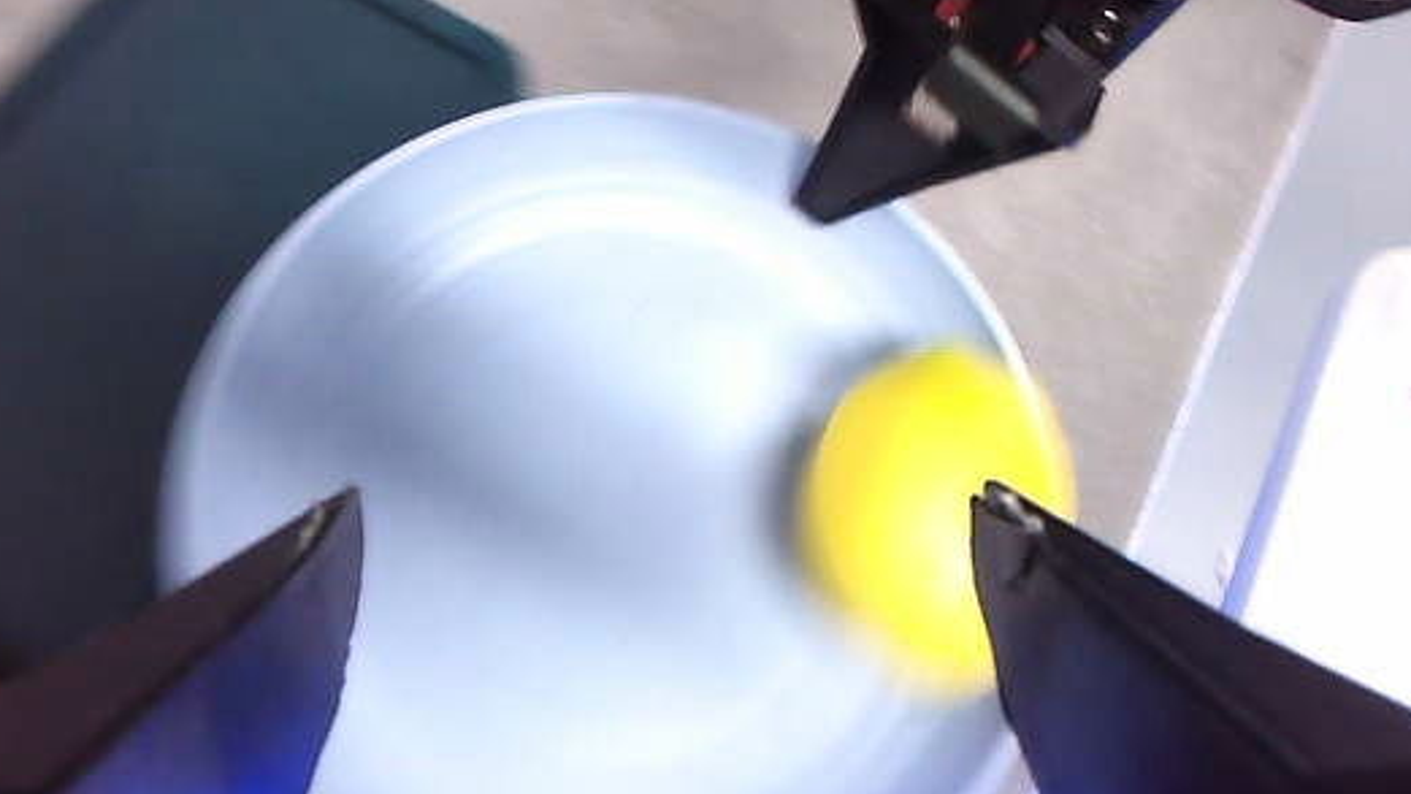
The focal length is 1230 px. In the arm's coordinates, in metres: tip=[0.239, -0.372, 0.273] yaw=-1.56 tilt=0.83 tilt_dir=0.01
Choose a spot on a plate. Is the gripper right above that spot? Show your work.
Plate: pixel (645, 751)
Where the gripper would land: (668, 739)
Error right in the picture ≈ -0.006 m
Error up in the picture ≈ -0.003 m
Picture right, in the arm's axes = (cos(yaw), sin(yaw)) = (cos(-1.56), sin(-1.56)) = (0.011, -1.000)
Picture up, in the arm's axes = (-sin(yaw), cos(yaw)) = (1.000, 0.011)
Move = error right × picture right + error up × picture up = -0.006 × (0.011, -1.000) + (-0.003) × (1.000, 0.011) = (-0.003, 0.006) m
New position = tip + move = (0.239, -0.372) + (-0.003, 0.006) = (0.236, -0.366) m
Length of the move = √((-0.003)² + 0.006²) = 0.007 m
Lined up (within 0.02 m)? 0.007 < 0.02, so yes
